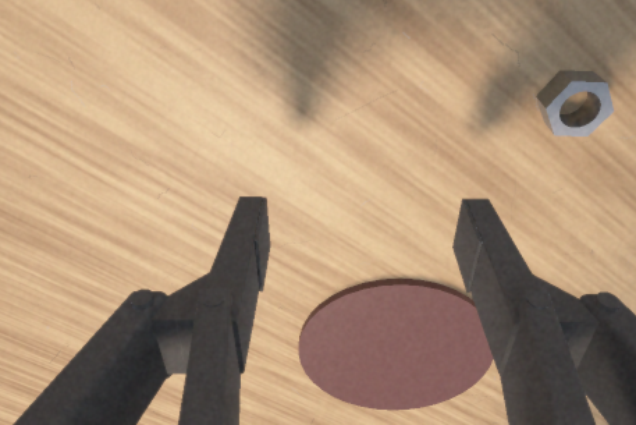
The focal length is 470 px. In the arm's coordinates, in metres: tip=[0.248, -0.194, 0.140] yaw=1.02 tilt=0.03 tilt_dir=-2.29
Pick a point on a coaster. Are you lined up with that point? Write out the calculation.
Coaster: pixel (394, 344)
Going straight down, the gripper lands at: (360, 152)
Offset right in the image ≈ 0.021 m
Offset up in the image ≈ -0.105 m
Image right, in the arm's axes = (cos(yaw), sin(yaw)) = (cos(1.02), sin(1.02)) = (0.523, 0.852)
Image up, in the arm's axes = (-sin(yaw), cos(yaw)) = (-0.852, 0.523)
Move = offset right · image right + offset up · image up = 0.021 · (0.523, 0.852) + (-0.105) · (-0.852, 0.523) = (0.100, -0.037) m
Goal = tip + move = (0.248, -0.194) + (0.100, -0.037) = (0.348, -0.231) m
Distance to move = √(0.100² + (-0.037)²) = 0.107 m
Lined up (within 0.02 m)? 0.107 ≥ 0.02, so no
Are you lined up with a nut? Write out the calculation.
Nut: pixel (585, 113)
Going straight down, the gripper lands at: (360, 152)
Offset right in the image ≈ 0.076 m
Offset up in the image ≈ 0.020 m
Image right, in the arm's axes = (cos(yaw), sin(yaw)) = (cos(1.02), sin(1.02)) = (0.523, 0.852)
Image up, in the arm's axes = (-sin(yaw), cos(yaw)) = (-0.852, 0.523)
Move = offset right · image right + offset up · image up = 0.076 · (0.523, 0.852) + 0.020 · (-0.852, 0.523) = (0.023, 0.075) m
Goal = tip + move = (0.248, -0.194) + (0.023, 0.075) = (0.271, -0.119) m
Distance to move = √(0.023² + 0.075²) = 0.078 m
Lined up (within 0.02 m)? 0.078 ≥ 0.02, so no
